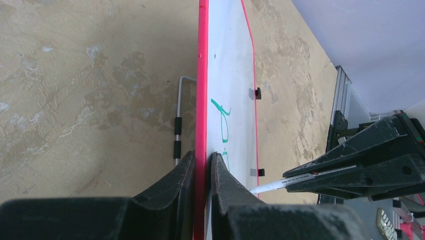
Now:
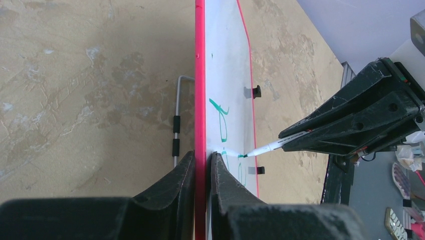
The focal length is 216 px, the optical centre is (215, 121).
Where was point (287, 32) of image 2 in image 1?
[285, 35]
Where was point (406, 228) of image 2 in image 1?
[395, 228]
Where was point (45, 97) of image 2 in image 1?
[43, 96]
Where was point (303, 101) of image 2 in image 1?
[300, 104]
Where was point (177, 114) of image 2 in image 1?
[178, 115]
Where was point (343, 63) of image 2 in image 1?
[337, 67]
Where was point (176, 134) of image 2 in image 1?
[177, 136]
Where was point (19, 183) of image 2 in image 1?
[15, 187]
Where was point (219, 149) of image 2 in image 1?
moved
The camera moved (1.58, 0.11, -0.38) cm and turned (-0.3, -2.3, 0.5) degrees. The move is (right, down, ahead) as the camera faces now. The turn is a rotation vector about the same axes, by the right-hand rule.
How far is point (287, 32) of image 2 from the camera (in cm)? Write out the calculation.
Same point in image 1: (285, 35)
Lens distortion: small
Corrected for the turn = (285, 35) rotated by (0.3, 2.3, -0.5) degrees = (294, 32)
Parallax in x = 294 - 287 = 7 px, too small to triangulate
Depth by eye ≈ 58.0 cm
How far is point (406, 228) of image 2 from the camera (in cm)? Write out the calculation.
Same point in image 1: (395, 228)
Lens distortion: small
Corrected for the turn = (395, 228) rotated by (0.3, 2.3, -0.5) degrees = (411, 229)
Parallax in x = 411 - 406 = 5 px, too small to triangulate
Depth by eye ≈ 77.5 cm
